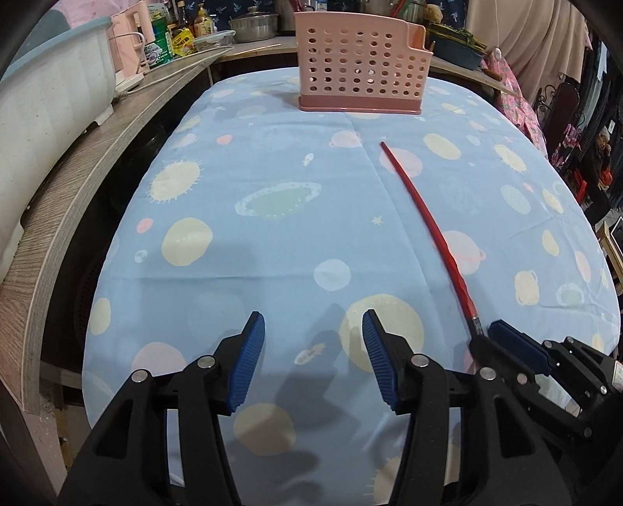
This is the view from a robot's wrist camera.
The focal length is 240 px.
What distance separates the chopstick near [440, 241] from the camera?
A) 24 in
B) 7 in
C) 13 in
B) 7 in
The basket near [359, 70] is how far from the chopstick near [440, 241]?
A) 9 in
B) 5 in
C) 2 in
A) 9 in
What's the range from the camera to the basket near [359, 70]?
A) 1 in
B) 9 in
C) 5 in
D) 3 in
B) 9 in
In this image, is the spot at [312, 141] over 20 in away from the camera?
A) Yes
B) No
B) No
The spot at [262, 212] or the spot at [417, 281]: which one is nearer the camera?
A) the spot at [262, 212]
B) the spot at [417, 281]
B) the spot at [417, 281]
